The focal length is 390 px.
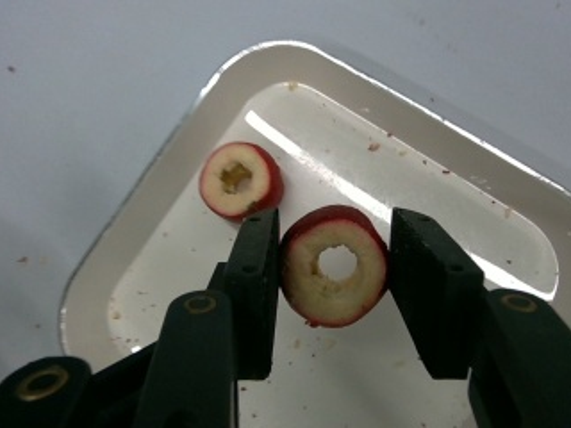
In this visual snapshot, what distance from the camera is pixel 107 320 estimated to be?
6.45 inches

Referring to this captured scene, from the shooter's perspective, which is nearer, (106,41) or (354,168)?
(354,168)

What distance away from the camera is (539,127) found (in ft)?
0.433

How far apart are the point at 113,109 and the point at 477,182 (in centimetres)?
16.1

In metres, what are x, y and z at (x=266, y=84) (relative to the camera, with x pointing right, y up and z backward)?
(-0.007, 0.053, -0.159)

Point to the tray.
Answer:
(461,143)

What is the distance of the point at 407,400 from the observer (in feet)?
0.419

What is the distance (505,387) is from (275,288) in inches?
1.79

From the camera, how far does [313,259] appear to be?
8.3 centimetres

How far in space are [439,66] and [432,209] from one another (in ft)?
0.184

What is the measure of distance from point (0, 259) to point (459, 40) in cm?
22.4

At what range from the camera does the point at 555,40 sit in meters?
0.135

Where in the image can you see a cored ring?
(334, 264)

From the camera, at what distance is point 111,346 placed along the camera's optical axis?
160mm

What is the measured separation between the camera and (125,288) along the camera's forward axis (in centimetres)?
16.5

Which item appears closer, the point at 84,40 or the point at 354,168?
the point at 354,168

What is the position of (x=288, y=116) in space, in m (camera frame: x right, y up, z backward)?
(0.001, 0.039, -0.157)

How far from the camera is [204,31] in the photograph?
17.8cm
